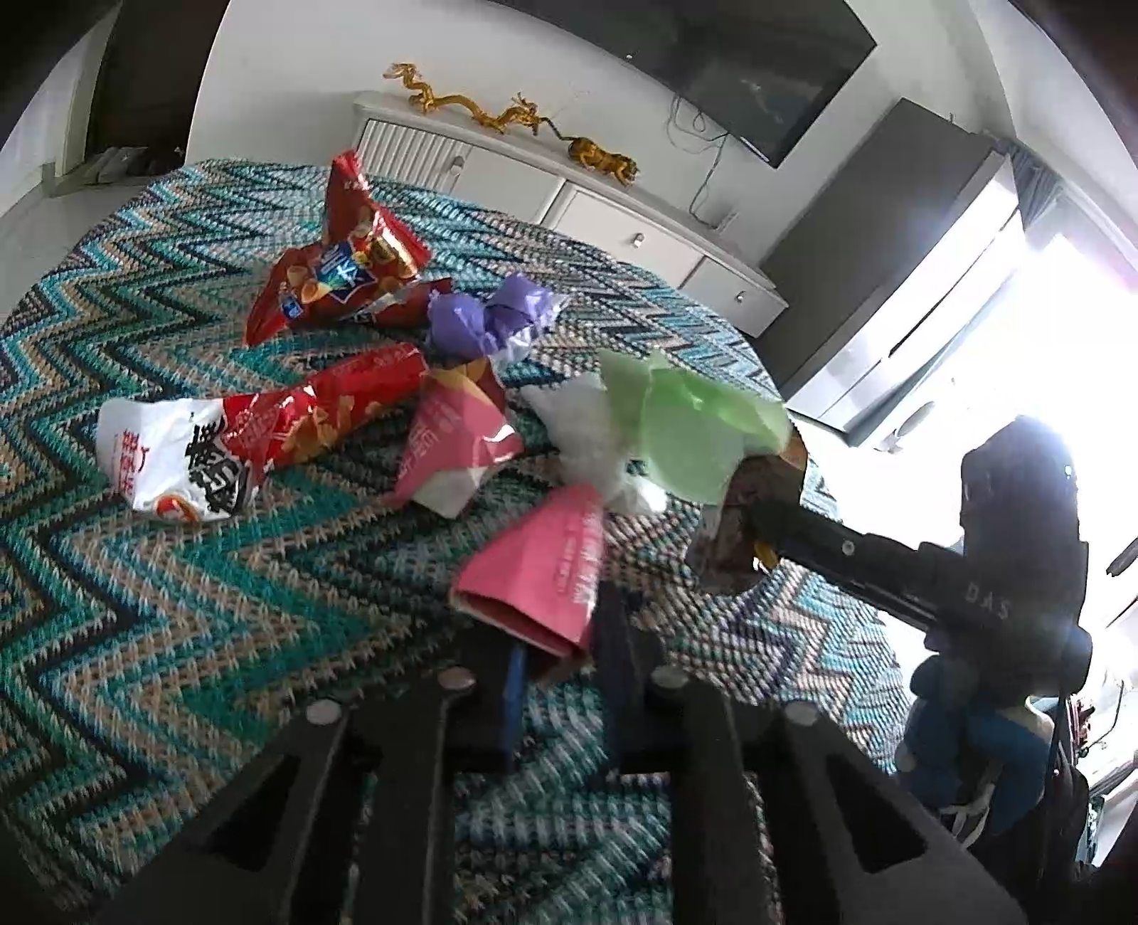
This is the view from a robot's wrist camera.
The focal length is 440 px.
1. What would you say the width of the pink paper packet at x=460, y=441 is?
I'd say 1.4 in.
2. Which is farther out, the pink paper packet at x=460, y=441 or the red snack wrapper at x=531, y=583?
The pink paper packet is further away.
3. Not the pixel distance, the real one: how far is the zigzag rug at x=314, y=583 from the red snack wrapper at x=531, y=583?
Roughly 2.5 in.
